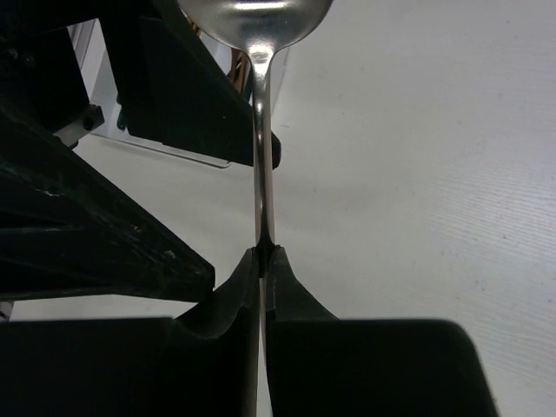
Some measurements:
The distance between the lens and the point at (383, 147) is 33 centimeters.
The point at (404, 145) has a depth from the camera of 32 centimeters.
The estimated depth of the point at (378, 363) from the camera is 3 centimeters.
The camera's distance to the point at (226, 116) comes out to 14 centimeters.
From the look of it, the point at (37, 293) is 9 centimeters from the camera.
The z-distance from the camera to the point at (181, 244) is 9 centimeters.
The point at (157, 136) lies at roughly 16 centimeters from the camera.
